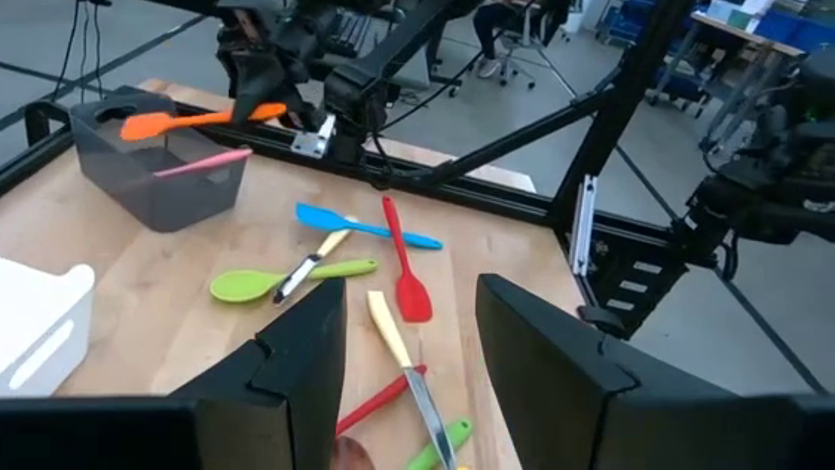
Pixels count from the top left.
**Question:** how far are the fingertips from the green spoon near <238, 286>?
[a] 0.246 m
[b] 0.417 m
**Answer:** [b]

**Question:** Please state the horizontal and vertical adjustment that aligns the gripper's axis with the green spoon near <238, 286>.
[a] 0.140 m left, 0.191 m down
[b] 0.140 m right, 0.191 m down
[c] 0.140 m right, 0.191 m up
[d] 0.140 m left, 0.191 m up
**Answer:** [a]

